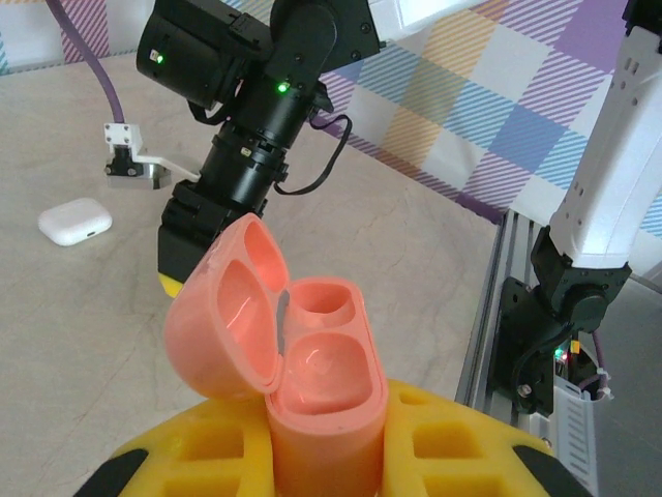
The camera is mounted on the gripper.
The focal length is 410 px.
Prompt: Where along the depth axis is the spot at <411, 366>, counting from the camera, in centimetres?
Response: 41.1 cm

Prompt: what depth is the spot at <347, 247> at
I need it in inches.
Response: 20.2 in

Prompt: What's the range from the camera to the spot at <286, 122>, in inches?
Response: 11.7 in

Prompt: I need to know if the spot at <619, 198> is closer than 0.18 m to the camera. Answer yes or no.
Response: no

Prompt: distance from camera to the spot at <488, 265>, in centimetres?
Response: 58.7 cm

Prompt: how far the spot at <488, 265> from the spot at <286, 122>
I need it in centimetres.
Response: 40.9 cm

